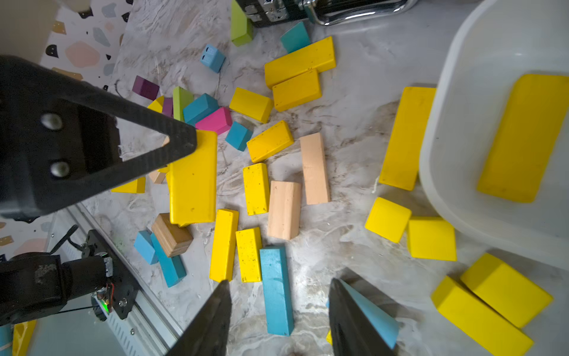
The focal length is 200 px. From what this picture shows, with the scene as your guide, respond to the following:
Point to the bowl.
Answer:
(446, 123)

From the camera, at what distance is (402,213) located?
170 millimetres

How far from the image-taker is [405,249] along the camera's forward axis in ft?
0.632

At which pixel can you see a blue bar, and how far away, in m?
(276, 293), 0.232 m

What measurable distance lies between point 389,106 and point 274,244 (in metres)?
0.197

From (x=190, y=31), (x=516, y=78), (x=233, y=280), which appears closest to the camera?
(x=516, y=78)

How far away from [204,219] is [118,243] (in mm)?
406

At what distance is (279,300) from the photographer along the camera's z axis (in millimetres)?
229

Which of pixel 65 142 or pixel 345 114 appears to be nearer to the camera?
pixel 65 142

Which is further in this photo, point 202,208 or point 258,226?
point 258,226

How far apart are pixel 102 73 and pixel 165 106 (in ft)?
1.126

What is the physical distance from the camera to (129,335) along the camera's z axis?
36.0cm

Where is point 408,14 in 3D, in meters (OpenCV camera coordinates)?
(0.134, -0.157, 0.207)

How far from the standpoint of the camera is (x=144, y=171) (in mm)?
113

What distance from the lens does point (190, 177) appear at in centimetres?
12.6

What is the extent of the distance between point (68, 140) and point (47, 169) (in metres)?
0.016

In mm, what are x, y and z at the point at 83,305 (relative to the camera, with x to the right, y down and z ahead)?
(-415, 252, 420)

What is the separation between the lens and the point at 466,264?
0.565ft

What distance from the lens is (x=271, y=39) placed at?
0.280 m
